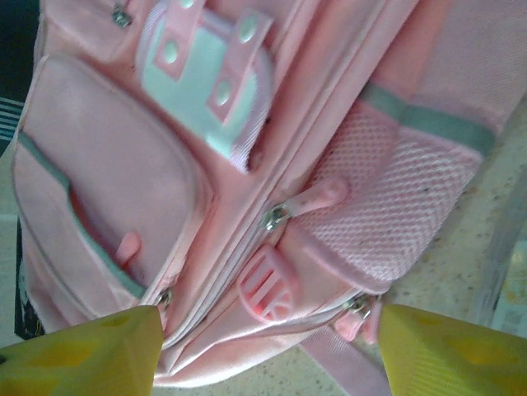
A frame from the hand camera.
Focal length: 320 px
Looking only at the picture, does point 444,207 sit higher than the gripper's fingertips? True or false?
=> True
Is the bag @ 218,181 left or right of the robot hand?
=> left
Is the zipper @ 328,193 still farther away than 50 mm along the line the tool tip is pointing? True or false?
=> True
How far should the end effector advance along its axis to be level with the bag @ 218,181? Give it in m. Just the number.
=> 0.106
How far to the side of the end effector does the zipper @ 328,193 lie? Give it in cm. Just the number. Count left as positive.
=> -2.9
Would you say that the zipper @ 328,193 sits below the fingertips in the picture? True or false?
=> False
